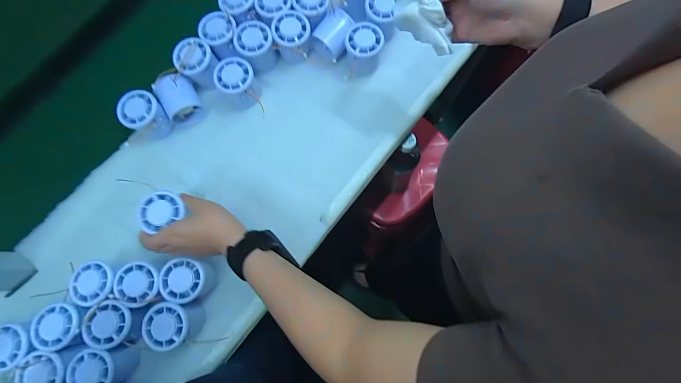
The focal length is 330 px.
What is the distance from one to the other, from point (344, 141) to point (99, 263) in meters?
0.375

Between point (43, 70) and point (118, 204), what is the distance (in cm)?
33.9

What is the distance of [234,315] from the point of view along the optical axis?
1.490 ft

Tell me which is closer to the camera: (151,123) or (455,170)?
(455,170)

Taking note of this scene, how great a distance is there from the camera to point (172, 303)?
407 millimetres

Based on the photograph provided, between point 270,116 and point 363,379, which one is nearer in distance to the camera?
point 363,379

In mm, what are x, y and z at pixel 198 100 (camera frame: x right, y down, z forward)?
(-211, -135, 484)

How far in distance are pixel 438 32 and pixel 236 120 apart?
32.8 centimetres

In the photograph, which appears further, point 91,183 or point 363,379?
point 91,183

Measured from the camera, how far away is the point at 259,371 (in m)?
0.425

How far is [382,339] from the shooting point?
25.2 cm

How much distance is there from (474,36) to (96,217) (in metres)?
0.567

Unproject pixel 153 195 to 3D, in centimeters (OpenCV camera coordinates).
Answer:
(-23.3, 0.5, 40.6)

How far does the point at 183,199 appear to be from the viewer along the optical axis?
411mm

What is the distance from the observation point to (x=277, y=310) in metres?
0.329

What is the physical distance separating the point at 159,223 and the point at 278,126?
0.225m

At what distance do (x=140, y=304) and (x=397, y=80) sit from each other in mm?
483

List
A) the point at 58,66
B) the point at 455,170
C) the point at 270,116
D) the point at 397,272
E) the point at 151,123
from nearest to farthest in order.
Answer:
the point at 455,170 → the point at 151,123 → the point at 270,116 → the point at 58,66 → the point at 397,272

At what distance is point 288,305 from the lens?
0.333 meters

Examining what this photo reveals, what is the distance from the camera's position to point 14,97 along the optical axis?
58.2 centimetres

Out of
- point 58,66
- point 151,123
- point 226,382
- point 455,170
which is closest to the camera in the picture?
point 455,170

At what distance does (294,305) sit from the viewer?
33.3 centimetres

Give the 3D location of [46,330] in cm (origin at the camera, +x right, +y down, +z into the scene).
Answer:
(-36.4, 17.2, 40.2)
